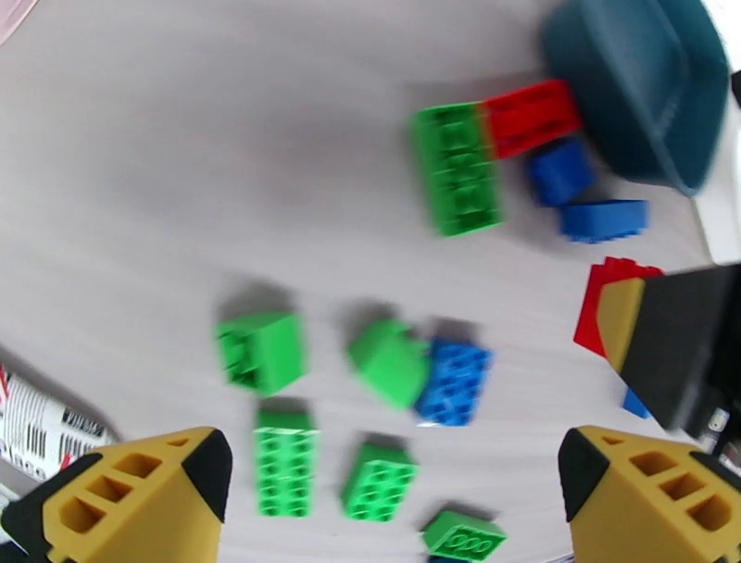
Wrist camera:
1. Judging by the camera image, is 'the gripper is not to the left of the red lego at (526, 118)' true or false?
False
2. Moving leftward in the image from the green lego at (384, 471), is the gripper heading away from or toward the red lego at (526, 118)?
Away from
